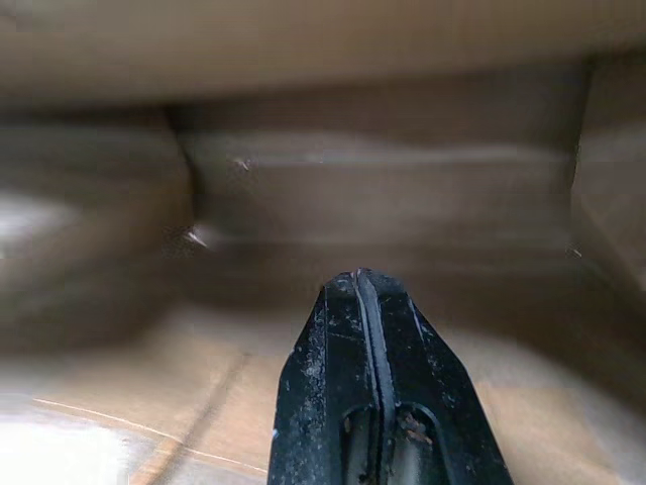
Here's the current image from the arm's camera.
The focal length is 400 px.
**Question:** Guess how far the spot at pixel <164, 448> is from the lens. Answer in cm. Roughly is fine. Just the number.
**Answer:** 11

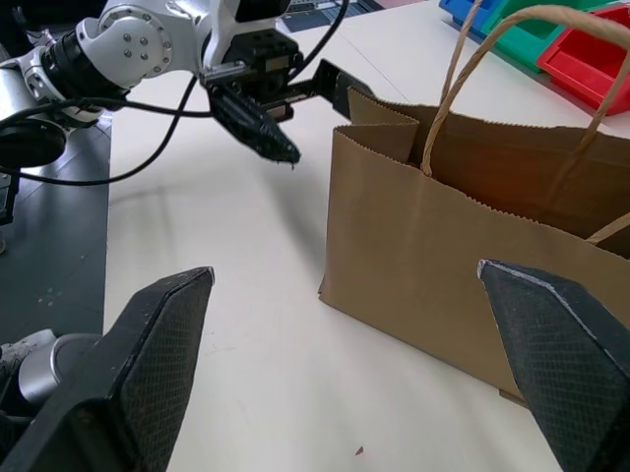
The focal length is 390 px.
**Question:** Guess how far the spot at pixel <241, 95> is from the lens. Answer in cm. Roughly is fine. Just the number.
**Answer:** 25

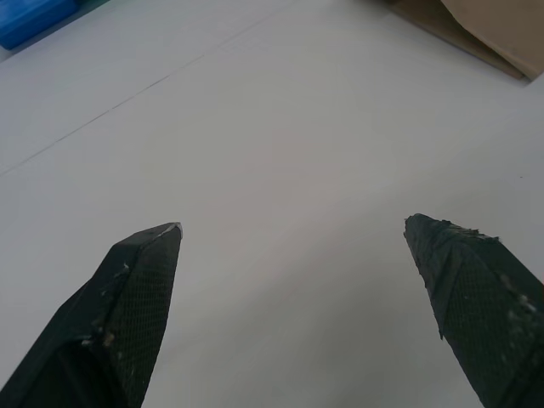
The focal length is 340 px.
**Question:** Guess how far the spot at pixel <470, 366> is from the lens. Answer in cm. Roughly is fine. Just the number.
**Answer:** 7

